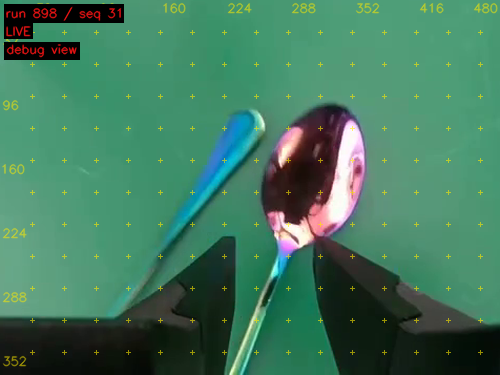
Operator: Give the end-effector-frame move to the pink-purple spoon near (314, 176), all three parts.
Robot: 0.7 inches to the right, 0.5 inches up, 1.1 inches forward
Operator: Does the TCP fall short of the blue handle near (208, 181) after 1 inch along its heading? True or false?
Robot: true
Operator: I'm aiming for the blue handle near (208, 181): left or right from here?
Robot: left
